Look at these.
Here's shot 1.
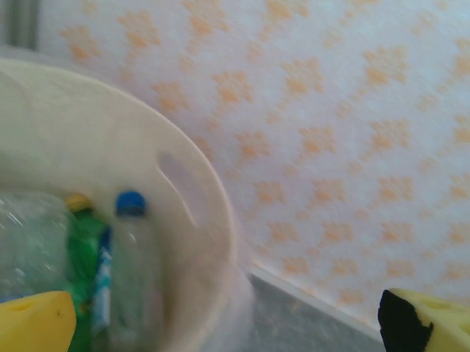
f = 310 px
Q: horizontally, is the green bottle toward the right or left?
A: left
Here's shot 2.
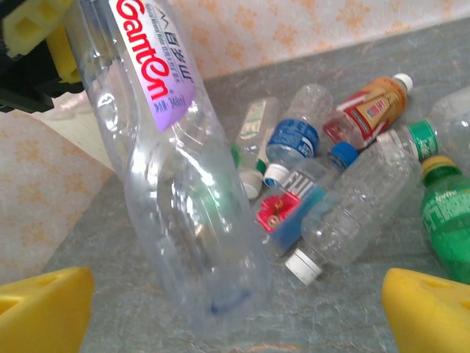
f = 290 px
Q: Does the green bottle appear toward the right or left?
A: right
